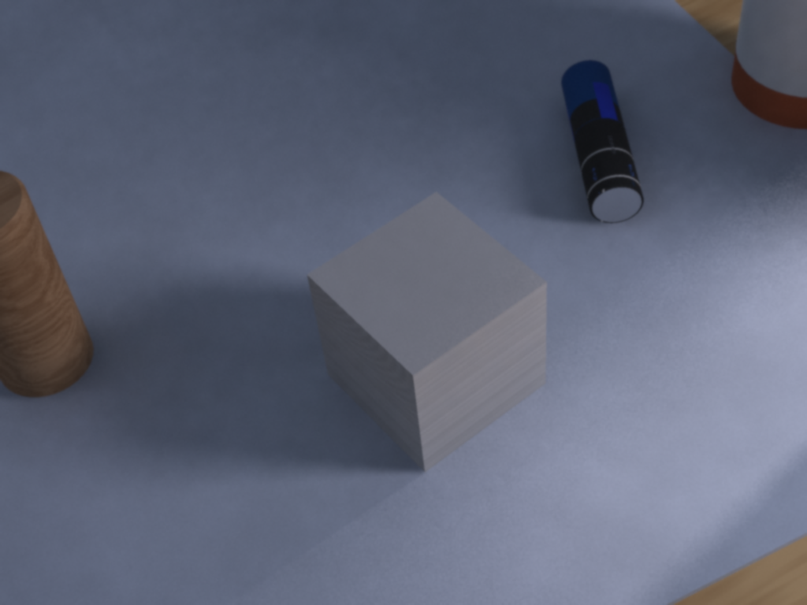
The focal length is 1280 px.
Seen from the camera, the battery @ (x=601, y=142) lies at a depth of 43.5 cm.
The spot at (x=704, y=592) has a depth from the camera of 34.9 cm.
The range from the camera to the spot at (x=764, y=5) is 43.0 cm.
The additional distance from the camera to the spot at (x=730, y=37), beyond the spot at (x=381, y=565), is 13.6 cm.
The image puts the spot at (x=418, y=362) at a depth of 34.4 cm.
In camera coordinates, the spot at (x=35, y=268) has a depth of 37.1 cm.
